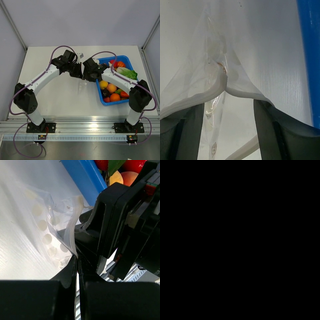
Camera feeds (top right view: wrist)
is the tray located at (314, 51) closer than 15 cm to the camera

Yes.

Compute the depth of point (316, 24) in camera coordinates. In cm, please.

I'd say 10.7 cm.

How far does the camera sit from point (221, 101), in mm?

Its depth is about 293 mm.

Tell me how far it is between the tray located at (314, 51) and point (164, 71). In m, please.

Just about 0.272 m.

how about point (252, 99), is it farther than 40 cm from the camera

No.

